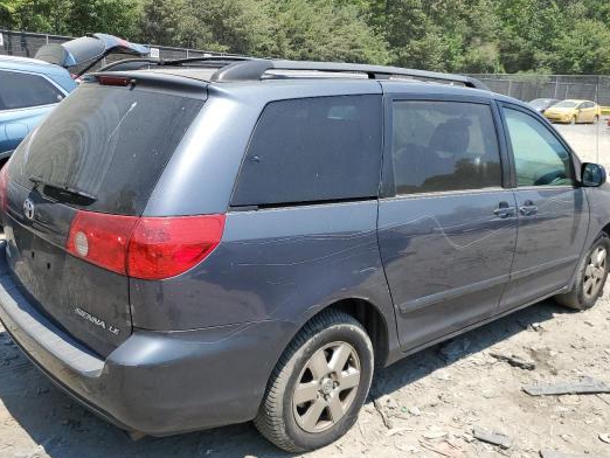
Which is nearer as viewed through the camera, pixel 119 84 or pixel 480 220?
pixel 119 84

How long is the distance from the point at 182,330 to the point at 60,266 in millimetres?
719

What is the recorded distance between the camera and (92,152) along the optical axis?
270cm

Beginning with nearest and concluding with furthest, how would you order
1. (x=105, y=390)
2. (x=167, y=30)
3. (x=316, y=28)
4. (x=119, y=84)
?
(x=105, y=390) → (x=119, y=84) → (x=167, y=30) → (x=316, y=28)

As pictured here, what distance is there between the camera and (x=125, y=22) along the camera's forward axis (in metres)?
29.2

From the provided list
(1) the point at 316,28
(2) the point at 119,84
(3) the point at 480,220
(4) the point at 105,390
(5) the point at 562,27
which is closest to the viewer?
(4) the point at 105,390

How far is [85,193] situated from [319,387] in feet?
4.59

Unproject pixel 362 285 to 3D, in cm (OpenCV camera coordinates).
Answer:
(28, 27, 293)

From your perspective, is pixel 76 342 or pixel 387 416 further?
pixel 387 416

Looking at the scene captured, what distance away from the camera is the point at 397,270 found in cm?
312

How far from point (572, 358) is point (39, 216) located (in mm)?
3626

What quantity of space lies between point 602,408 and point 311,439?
1.91m

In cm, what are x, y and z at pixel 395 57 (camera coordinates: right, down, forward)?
(813, -1537, 5545)

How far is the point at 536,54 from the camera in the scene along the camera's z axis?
6197 cm

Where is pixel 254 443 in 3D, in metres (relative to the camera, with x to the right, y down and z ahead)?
(-0.26, 1.08, 3.06)

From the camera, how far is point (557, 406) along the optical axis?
3685 mm

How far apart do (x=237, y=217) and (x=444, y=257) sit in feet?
4.59

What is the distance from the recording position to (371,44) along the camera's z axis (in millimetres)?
51942

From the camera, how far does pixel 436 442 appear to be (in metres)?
3.21

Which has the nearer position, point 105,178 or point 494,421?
point 105,178

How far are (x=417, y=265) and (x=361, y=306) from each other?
391 millimetres

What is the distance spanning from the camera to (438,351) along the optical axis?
429 cm

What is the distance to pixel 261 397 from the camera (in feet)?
8.80
